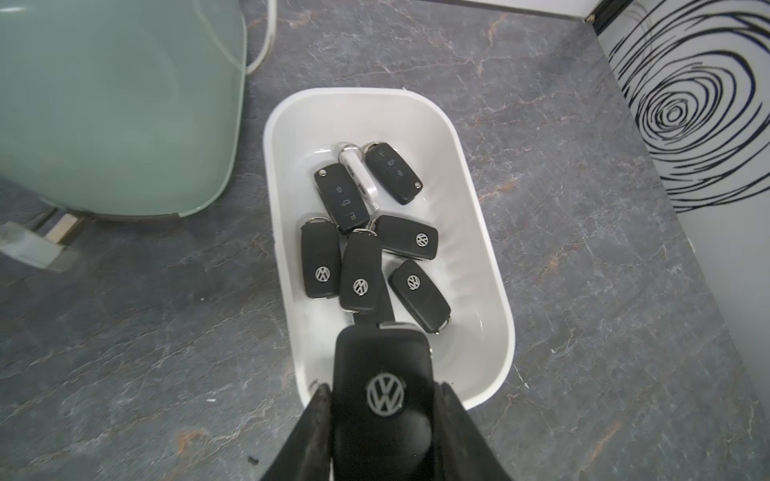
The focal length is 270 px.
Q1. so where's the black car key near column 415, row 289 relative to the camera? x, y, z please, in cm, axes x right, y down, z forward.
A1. 3.1, 4.0, 24.8

